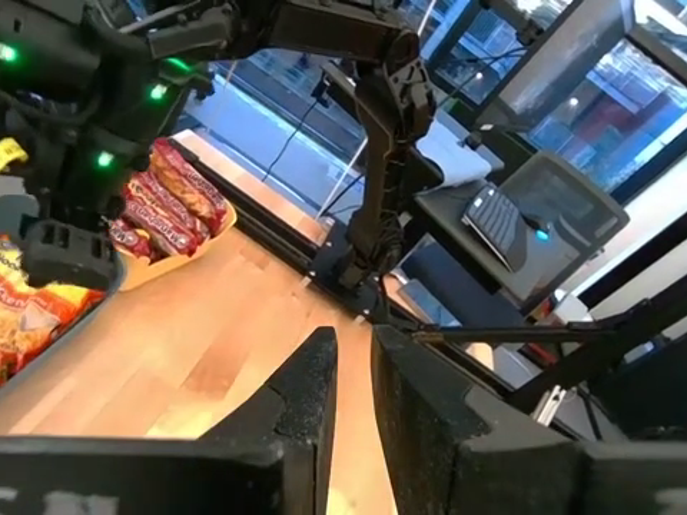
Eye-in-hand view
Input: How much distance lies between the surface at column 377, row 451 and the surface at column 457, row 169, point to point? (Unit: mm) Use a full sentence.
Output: The direct distance between the surface at column 377, row 451 and the surface at column 457, row 169 works out to 866 mm.
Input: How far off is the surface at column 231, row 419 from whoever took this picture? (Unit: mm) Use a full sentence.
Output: The surface at column 231, row 419 sits 61 mm from the camera.
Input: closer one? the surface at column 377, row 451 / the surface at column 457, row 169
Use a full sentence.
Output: Checking the surface at column 377, row 451 against the surface at column 457, row 169, the one with less depth is the surface at column 377, row 451.
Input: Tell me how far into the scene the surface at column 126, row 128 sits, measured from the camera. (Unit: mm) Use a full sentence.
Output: The z-distance from the camera to the surface at column 126, row 128 is 295 mm.
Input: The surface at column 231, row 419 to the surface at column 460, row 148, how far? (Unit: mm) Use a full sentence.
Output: Measured point to point, the surface at column 231, row 419 and the surface at column 460, row 148 are 1428 mm apart.
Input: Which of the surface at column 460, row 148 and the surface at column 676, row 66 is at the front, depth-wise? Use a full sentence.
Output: In the depth comparison of the surface at column 460, row 148 and the surface at column 676, row 66, the closer one is the surface at column 460, row 148.
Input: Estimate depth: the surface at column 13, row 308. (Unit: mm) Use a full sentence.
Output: The surface at column 13, row 308 is at a depth of 392 mm.
